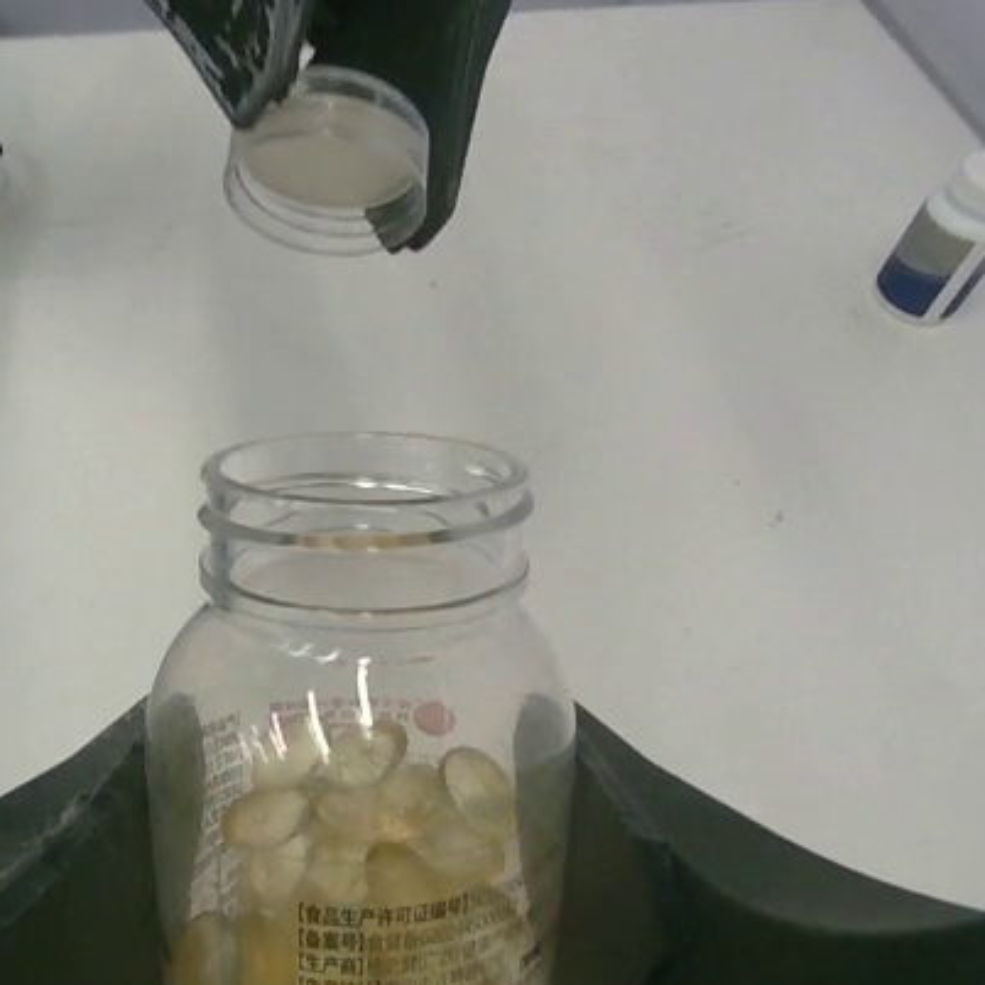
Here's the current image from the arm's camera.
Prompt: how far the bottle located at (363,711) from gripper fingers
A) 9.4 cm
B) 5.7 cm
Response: B) 5.7 cm

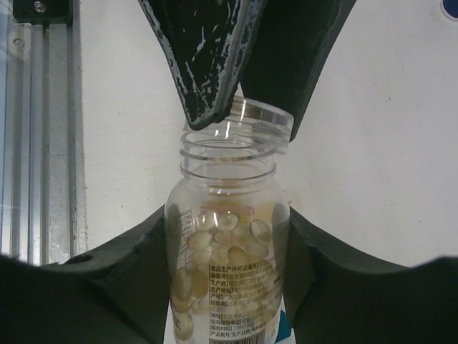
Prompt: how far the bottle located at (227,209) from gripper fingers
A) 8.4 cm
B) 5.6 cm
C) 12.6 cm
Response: B) 5.6 cm

